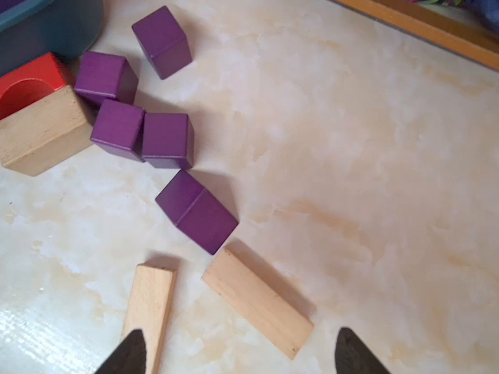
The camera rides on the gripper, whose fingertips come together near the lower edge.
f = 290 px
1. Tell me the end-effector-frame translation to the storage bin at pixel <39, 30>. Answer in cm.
left by 12.7cm, up by 8.8cm, forward by 13.7cm
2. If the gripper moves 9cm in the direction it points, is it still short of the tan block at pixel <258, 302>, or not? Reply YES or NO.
NO
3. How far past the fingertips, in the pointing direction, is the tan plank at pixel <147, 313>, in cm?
6.5cm
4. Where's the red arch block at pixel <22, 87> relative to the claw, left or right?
left
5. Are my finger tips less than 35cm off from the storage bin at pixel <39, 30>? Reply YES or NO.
YES
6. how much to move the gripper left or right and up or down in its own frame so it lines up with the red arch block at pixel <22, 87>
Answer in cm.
left by 15.1cm, up by 5.5cm
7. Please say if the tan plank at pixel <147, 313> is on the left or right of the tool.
left
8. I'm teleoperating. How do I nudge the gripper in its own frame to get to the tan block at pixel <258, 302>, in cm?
right by 1.3cm, down by 5.9cm, forward by 7.2cm
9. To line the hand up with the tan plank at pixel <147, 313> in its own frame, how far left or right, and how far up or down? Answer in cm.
left by 5.8cm, down by 6.2cm
